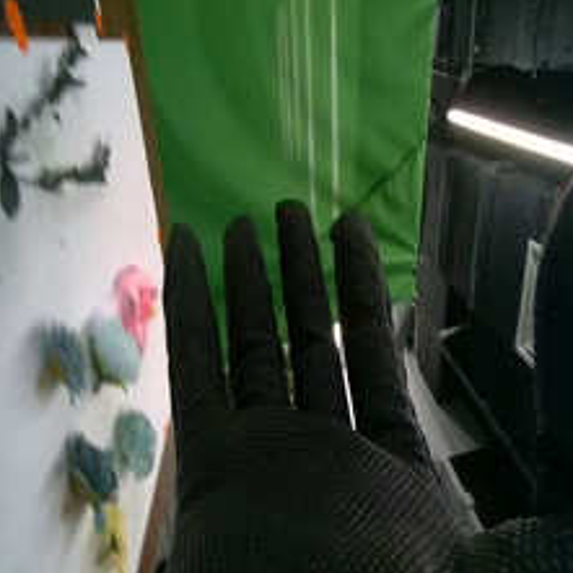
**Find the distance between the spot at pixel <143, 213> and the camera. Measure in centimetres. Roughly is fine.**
approx. 40 cm

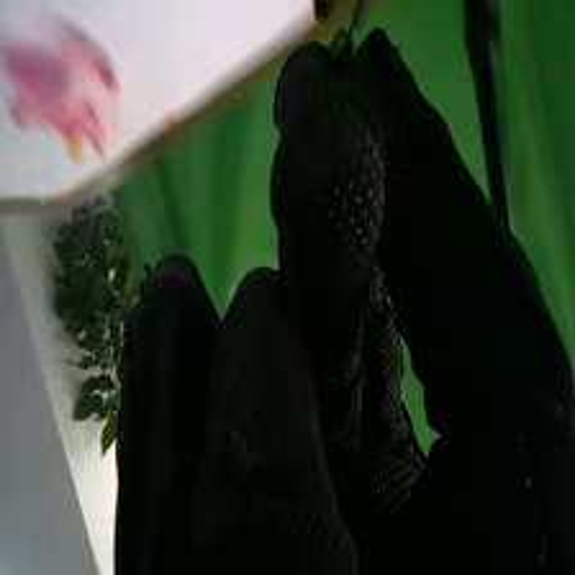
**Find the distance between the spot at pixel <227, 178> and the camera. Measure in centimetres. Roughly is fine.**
approx. 131 cm

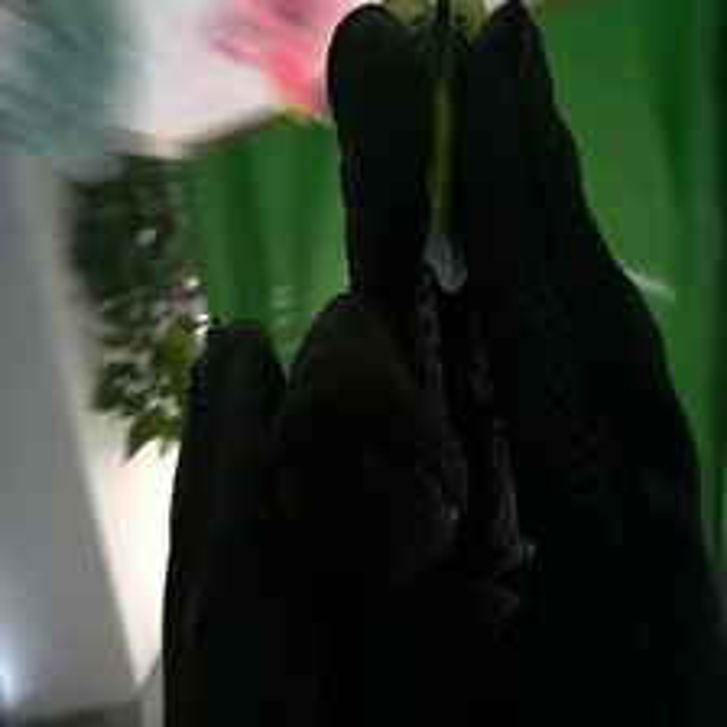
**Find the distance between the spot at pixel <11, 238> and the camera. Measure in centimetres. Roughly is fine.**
approx. 223 cm

